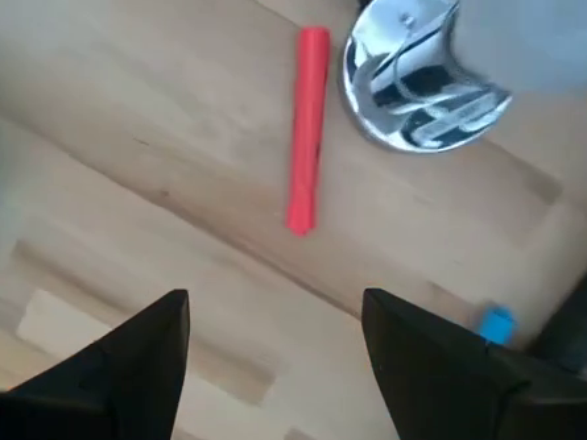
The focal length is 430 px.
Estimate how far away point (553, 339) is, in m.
0.267
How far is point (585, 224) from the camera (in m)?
0.267
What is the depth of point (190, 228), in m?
0.286
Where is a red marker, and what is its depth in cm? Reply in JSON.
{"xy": [308, 131], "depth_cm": 25.4}
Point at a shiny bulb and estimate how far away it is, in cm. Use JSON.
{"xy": [435, 69], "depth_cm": 22.8}
